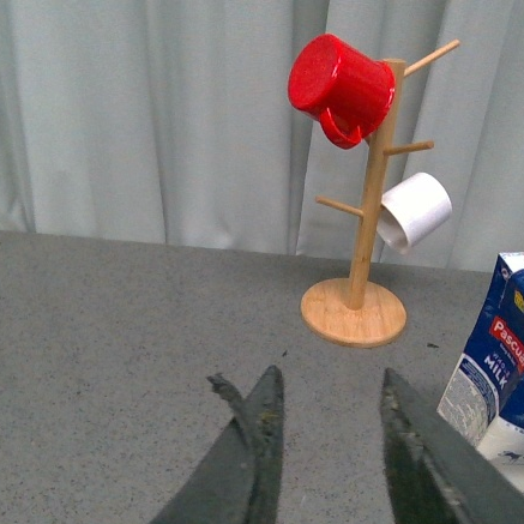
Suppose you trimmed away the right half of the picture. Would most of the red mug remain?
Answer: no
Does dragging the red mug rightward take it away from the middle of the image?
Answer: yes
